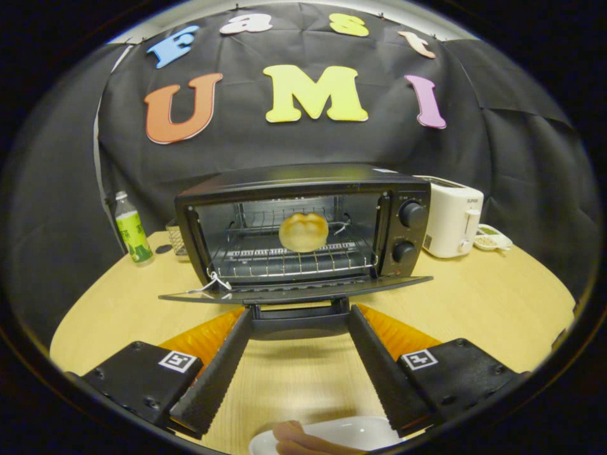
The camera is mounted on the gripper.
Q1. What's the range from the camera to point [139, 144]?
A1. Depth: 19.8 inches.

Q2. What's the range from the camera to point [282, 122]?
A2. Depth: 22.3 inches.

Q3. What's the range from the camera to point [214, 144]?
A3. Depth: 22.0 inches.

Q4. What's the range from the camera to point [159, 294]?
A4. Depth: 11.7 inches.

